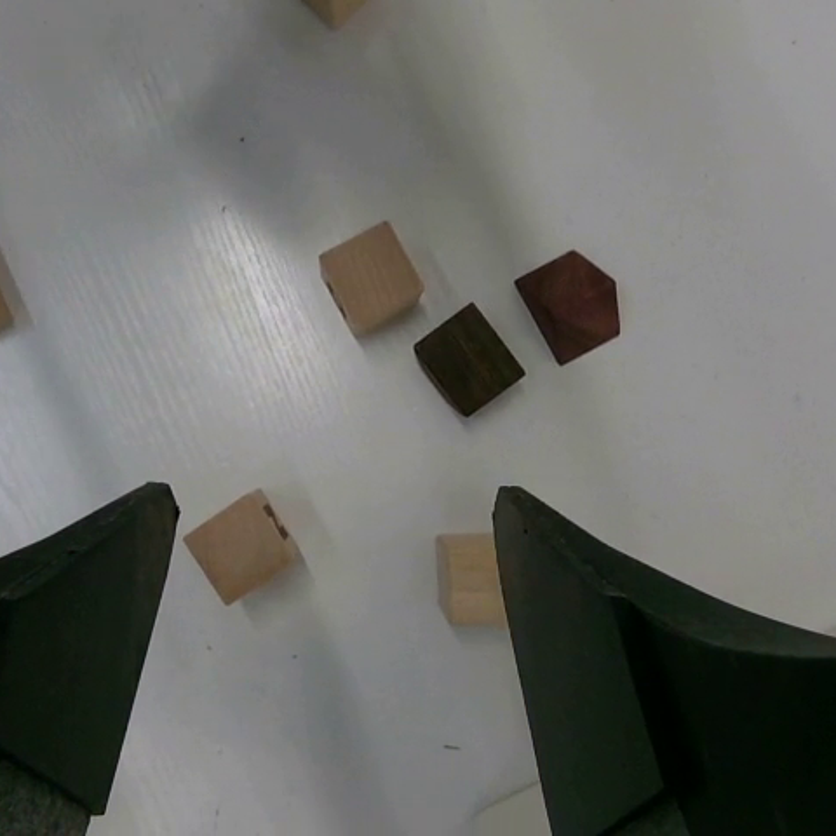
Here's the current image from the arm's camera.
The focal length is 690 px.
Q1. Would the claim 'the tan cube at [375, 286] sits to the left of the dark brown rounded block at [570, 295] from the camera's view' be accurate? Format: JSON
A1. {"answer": "yes"}

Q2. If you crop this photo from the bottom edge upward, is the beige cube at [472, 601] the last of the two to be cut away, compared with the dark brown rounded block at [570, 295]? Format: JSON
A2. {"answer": "no"}

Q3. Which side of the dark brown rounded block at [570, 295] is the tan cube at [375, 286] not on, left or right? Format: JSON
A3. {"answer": "right"}

